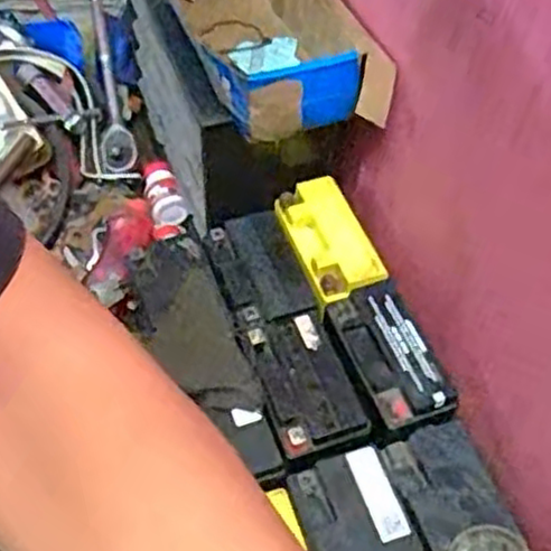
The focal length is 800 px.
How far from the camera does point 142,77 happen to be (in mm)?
870

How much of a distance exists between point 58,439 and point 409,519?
1.144 feet

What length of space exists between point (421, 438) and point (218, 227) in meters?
0.250

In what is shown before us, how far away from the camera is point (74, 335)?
27.9cm

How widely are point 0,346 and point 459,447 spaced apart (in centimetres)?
40.3

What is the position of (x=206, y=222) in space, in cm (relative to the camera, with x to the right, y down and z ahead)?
(-6.2, -4.8, 71.4)

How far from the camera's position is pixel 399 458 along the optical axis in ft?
1.917

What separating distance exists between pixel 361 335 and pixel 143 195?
0.307m

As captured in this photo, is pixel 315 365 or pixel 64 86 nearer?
pixel 315 365

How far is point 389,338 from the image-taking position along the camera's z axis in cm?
61.2

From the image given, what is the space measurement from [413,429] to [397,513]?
0.201 ft

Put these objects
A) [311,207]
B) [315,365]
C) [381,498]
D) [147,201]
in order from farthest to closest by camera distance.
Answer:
[147,201], [311,207], [315,365], [381,498]

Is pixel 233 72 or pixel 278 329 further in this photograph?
pixel 278 329

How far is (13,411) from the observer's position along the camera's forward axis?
276 mm

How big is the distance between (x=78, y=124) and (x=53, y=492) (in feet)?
2.022

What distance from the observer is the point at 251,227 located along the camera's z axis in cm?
69.9

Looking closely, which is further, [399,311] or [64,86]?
[64,86]

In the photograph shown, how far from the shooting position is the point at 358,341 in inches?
24.39

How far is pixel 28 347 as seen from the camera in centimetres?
27.5

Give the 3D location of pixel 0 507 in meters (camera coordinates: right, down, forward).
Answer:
(-0.096, 0.081, 0.280)

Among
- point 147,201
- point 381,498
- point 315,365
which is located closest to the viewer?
point 381,498

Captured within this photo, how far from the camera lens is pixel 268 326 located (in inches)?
25.41

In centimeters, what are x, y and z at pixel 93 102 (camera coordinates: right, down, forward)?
(-19.9, -18.9, 85.9)
